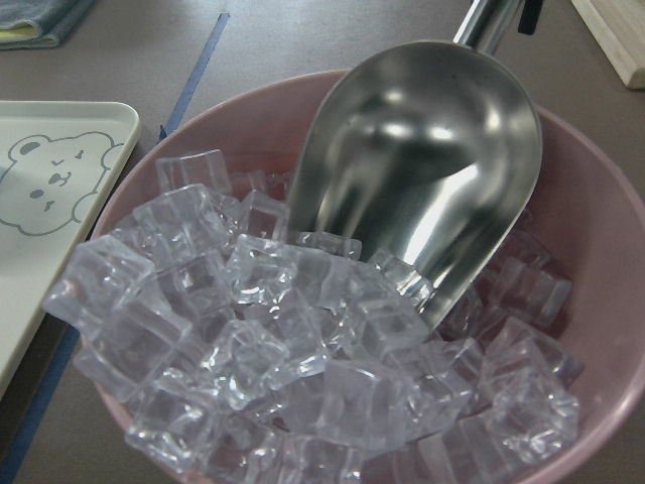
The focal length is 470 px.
Out of point column 144, row 309 and point column 375, row 275, the one further from the camera is point column 375, row 275.
Point column 537, row 463 is at a depth of 14.5 cm.
From the viewpoint, point column 28, row 428 is farther than point column 393, row 463 by approximately 8.3 cm.
Measured from the camera, point column 29, row 111 is 38.7 cm away.
The vector from point column 28, row 428 to point column 393, row 463 has a length of 18.9 cm.
As far as I can tell, point column 360, row 199 is 21.4 cm from the camera.
In the real scene, point column 360, row 199 and point column 144, row 309 are separated by 10.4 cm, point to point.
